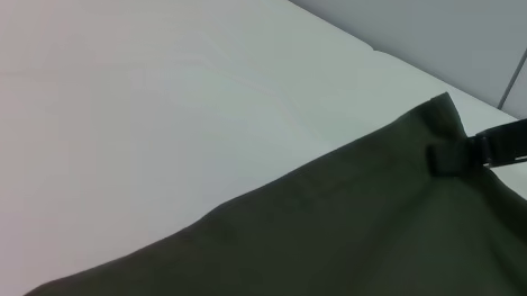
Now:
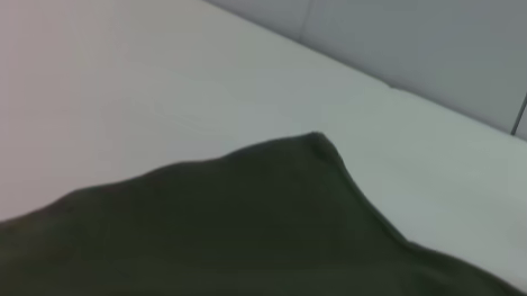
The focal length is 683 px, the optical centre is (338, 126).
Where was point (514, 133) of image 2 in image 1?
[501, 107]
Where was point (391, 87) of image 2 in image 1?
[374, 49]
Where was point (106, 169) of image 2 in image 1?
[74, 151]
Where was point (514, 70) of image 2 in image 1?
[506, 41]
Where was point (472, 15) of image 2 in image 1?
out of view
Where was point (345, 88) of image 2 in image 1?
[328, 50]
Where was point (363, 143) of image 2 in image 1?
[353, 118]
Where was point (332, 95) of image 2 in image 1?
[315, 58]
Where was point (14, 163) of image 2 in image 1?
out of view
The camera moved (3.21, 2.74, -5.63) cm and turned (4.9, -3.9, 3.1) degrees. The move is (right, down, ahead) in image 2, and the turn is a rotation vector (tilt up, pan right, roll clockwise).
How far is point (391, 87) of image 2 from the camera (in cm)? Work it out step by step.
Match in image 1: (374, 49)
Lens distortion: small
Corrected for the turn = (374, 49) rotated by (-4.9, 3.9, -3.1) degrees = (418, 104)
Parallax in x = 418 − 391 = 27 px
Pixels from centre = 418 − 338 = 80 px
Depth = (focal length × move right − pixels from centre × move ahead) / parallax = (683 × 3.21 − 80 × (-5.63)) / 27 = (2192.43 − (-450.4)) / 27 = 2642.83 / 27 = 97.9 cm
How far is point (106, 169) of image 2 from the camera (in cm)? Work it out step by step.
Match in image 1: (74, 151)
Lens distortion: small
Corrected for the turn = (74, 151) rotated by (-4.9, 3.9, -3.1) degrees = (128, 221)
Parallax in y = 221 − 169 = 52 px
Pixels from centre = 221 − 126 = 95 px
Depth = (focal length × move down − pixels from centre × move ahead) / parallax = (683 × 2.74 − 95 × (-5.63)) / 52 = (1871.42 − (-534.85)) / 52 = 2406.27 / 52 = 46.3 cm
